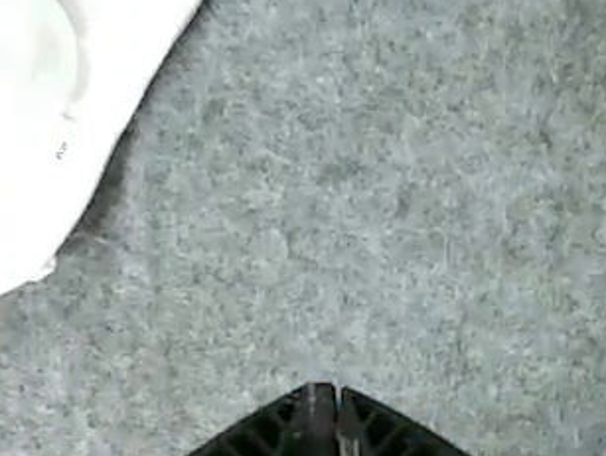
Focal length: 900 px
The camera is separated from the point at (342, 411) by 0.13m.
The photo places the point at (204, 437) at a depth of 0.24m.
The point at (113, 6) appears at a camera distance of 0.21m.
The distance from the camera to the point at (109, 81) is 0.21m.
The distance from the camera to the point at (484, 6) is 0.20m.
